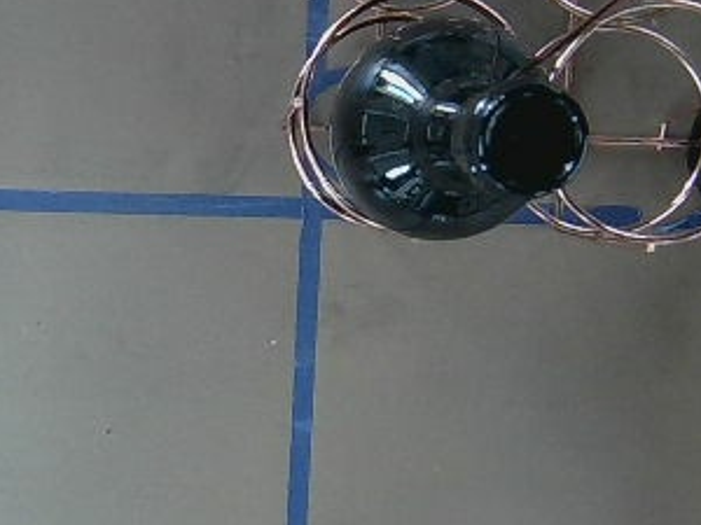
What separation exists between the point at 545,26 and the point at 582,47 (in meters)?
0.02

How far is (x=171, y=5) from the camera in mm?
495

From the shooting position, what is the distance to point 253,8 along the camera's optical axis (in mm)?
499

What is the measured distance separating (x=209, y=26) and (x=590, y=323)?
0.23m

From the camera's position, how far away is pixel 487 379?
524mm

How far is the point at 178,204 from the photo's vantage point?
502 millimetres

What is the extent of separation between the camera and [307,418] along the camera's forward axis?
0.52 meters

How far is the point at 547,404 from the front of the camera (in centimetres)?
52.8

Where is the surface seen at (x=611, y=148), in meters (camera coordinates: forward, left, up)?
(0.521, -0.119, 0.053)

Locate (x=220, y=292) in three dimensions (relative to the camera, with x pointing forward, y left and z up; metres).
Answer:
(0.507, 0.061, -0.014)

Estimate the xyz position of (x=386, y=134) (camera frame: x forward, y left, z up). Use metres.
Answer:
(0.336, -0.011, 0.039)

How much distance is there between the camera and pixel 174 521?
513mm

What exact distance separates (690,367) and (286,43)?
24.5 cm

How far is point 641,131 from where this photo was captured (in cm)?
52.2

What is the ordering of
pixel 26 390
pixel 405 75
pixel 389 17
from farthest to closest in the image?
1. pixel 26 390
2. pixel 389 17
3. pixel 405 75

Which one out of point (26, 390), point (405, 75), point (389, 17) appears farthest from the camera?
point (26, 390)

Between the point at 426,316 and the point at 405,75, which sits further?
the point at 426,316

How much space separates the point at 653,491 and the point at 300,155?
236 millimetres

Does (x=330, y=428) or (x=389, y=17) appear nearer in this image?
(x=389, y=17)

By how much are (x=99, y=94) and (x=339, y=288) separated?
0.473 feet

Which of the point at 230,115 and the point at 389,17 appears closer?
the point at 389,17

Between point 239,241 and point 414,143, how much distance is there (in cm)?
19.3

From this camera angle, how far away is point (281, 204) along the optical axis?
0.51 m
